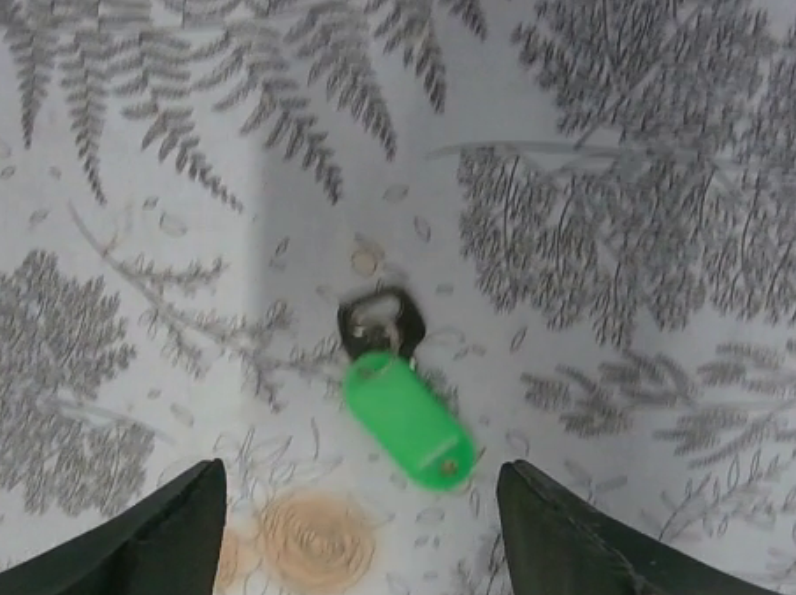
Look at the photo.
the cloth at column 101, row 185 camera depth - 204 mm
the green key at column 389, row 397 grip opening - 22 mm
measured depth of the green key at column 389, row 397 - 204 mm
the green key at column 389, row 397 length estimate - 49 mm
